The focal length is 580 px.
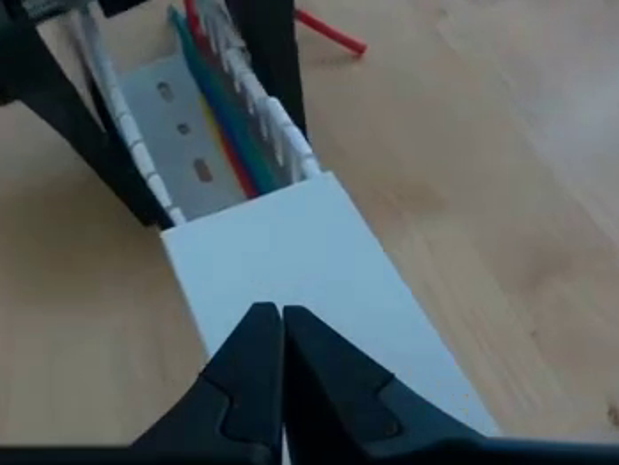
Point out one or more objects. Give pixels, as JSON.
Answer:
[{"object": "flat white cover", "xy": [311, 295]}]

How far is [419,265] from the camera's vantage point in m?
0.21

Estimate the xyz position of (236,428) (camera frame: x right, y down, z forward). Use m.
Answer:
(-0.008, 0.021, 0.061)

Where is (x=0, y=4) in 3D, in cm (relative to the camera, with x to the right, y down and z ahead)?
(-9.4, -7.0, 16.2)

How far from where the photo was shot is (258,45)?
7.72 inches

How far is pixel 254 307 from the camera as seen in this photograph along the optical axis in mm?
102

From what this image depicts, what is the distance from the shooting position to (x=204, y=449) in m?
0.06

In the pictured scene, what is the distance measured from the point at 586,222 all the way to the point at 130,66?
205 millimetres

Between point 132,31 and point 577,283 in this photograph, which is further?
point 132,31

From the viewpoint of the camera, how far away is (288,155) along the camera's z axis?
7.20 inches

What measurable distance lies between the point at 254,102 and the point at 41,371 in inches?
4.54

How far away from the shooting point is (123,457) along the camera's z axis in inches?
1.35

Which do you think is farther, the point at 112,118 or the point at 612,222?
the point at 612,222

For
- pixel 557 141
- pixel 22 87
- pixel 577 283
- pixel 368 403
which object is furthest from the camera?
pixel 557 141

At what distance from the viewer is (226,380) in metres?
0.07

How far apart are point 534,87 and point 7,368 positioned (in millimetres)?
238

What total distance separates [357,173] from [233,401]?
17.3 centimetres

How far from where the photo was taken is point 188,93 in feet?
0.85
